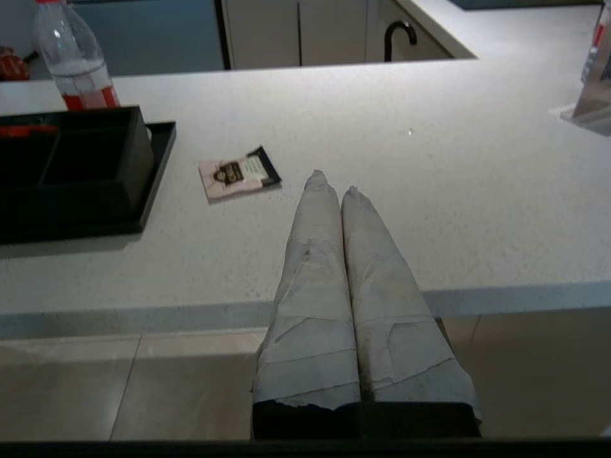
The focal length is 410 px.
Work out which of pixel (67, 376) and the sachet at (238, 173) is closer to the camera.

sachet at (238, 173)

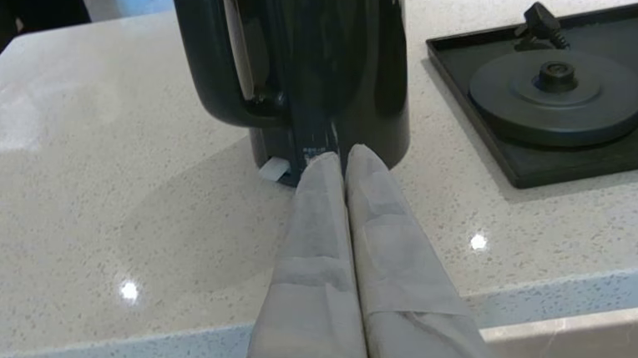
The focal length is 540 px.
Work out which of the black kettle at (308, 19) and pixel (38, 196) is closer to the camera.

black kettle at (308, 19)

